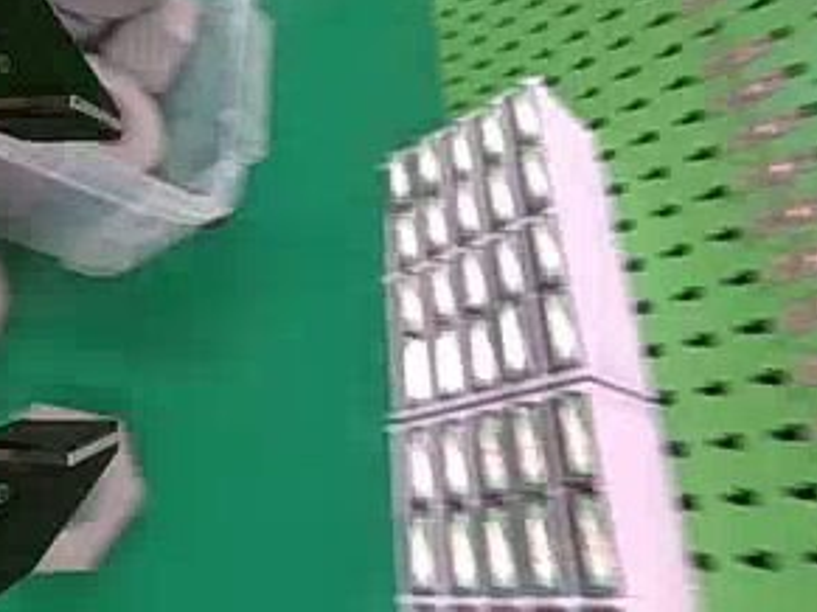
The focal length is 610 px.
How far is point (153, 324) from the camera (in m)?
0.470
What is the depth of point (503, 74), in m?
0.890
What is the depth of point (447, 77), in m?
0.973
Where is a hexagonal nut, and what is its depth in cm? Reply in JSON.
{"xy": [150, 43], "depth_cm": 45.9}
